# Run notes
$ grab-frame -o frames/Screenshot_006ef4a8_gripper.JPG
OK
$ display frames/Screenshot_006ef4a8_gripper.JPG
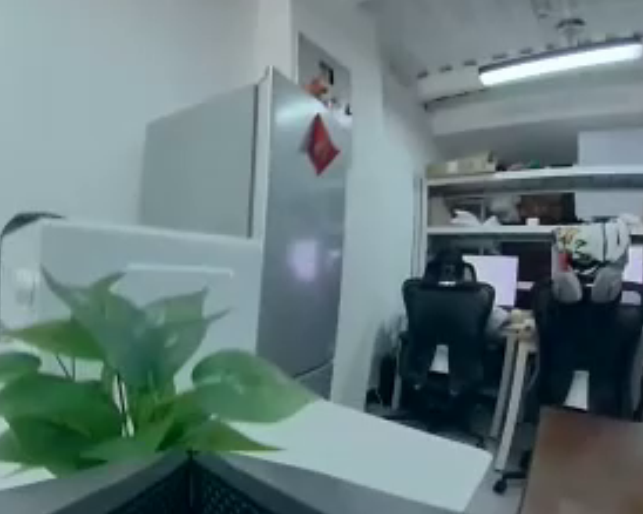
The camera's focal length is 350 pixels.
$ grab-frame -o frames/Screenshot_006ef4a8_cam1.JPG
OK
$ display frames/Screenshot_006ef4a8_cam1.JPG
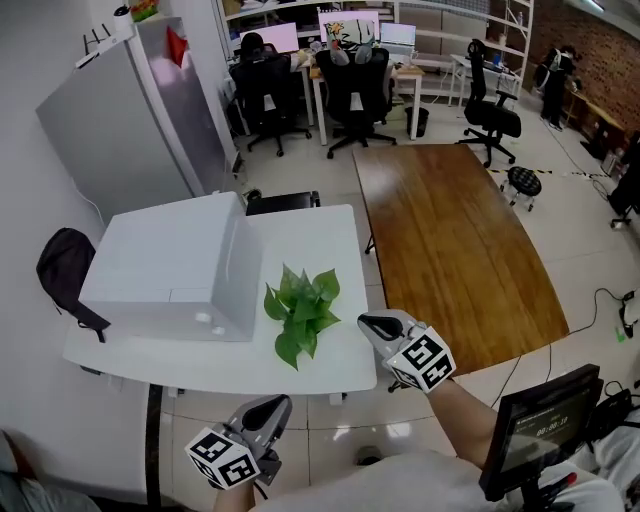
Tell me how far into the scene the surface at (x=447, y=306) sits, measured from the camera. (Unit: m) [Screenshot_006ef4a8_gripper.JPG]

Maybe 2.07 m.

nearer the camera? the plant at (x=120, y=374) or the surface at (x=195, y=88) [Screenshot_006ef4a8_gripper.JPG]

The plant at (x=120, y=374) sits closer.

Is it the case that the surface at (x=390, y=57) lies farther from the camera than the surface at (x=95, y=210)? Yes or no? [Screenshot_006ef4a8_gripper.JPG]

yes

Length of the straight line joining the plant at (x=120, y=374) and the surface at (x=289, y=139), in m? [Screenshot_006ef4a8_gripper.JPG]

Best guess: 0.91 m.

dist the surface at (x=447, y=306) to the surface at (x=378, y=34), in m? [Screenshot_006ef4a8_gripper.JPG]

My estimate is 2.16 m.

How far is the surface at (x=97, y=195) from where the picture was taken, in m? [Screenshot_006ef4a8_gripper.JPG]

It's roughly 1.05 m from the lens.

